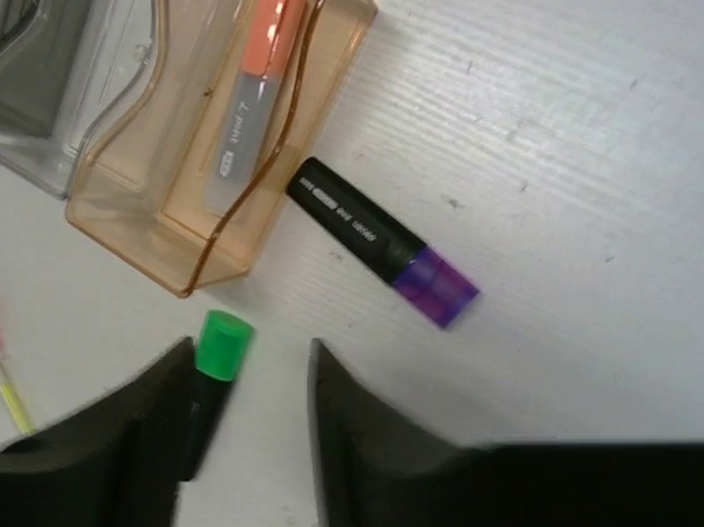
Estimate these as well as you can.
<question>The gripper needs to line up with the purple cap; what side-to-side move does that take? Reply in plain English.</question>
<answer>The left-right offset of the purple cap with respect to the end effector is 7.7 centimeters right.</answer>
<question>Check whether the end effector's approach axis comes within 3.5 centimeters of the purple-capped highlighter at pixel (358, 222). (yes/no)</question>
<answer>no</answer>
<question>From the fingertips, how far forward (along the gripper axis) is the purple cap? Reply in plain English.</question>
<answer>The along-axis distance from the fingertips to the purple cap works out to 7.5 centimeters.</answer>
<question>distance gripper fingertips→the orange-capped highlighter at pixel (279, 11)? Reply in plain English.</question>
<answer>The distance separating the orange-capped highlighter at pixel (279, 11) from the fingertips is 18.3 centimeters.</answer>
<question>Looking down the gripper's axis, how far ahead of the tips is the purple-capped highlighter at pixel (358, 222)? Reply in plain English.</question>
<answer>Depth-wise, along the approach, the purple-capped highlighter at pixel (358, 222) lies in front of the fingers by 10.5 centimeters.</answer>
